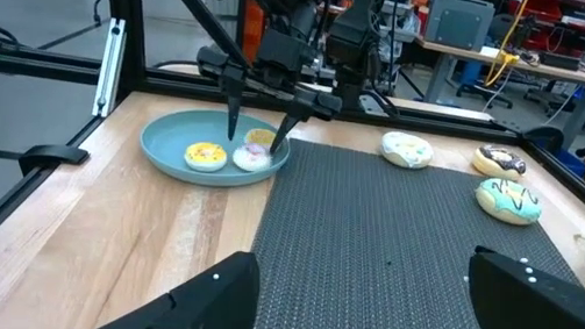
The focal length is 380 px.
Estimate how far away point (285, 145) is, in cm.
50.7
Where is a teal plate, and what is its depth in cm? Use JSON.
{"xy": [192, 126], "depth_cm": 52.4}
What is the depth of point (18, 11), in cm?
305.6
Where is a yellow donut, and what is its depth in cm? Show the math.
Position in the image: (205, 157)
Endpoints: (184, 156), (226, 156)
Size in pixels = 226 − 184 = 42 px
True size ≈ 4.7 cm
Depth = focal length × true size / size in pixels = 380 × 4.7 / 42 = 42.5 cm
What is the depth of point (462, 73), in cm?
405.4
